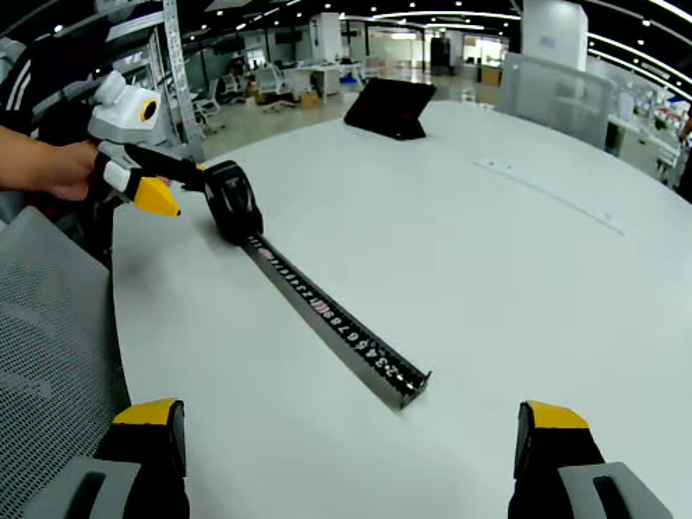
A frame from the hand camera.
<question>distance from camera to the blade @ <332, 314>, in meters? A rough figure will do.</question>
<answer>0.23 meters.</answer>
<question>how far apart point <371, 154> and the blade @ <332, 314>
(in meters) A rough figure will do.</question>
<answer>0.38 meters.</answer>
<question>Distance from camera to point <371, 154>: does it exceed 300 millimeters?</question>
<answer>Yes.</answer>
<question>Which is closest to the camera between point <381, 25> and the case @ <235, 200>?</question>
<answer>The case @ <235, 200>.</answer>
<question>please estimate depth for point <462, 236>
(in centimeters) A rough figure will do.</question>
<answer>30 centimeters.</answer>
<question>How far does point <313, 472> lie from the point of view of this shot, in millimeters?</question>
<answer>142 millimeters.</answer>
